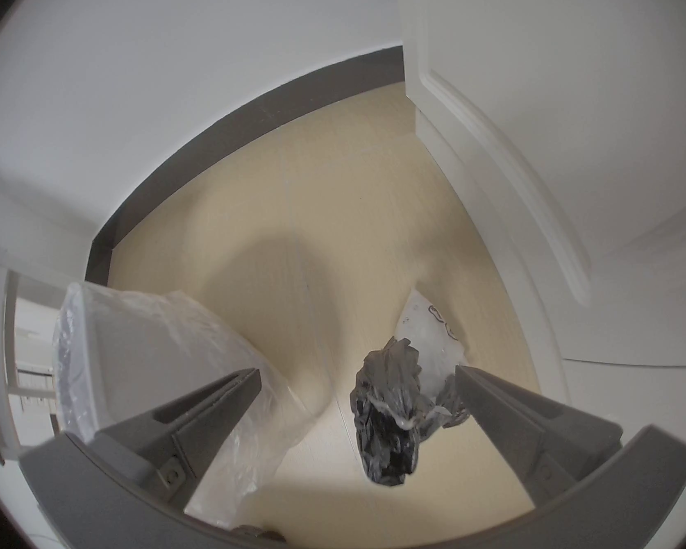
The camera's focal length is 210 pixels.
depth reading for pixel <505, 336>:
22.3 cm
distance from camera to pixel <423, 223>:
29.1 cm
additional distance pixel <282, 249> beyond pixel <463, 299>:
9.4 cm
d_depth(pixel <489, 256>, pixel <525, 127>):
15.8 cm
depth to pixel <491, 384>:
6.6 cm
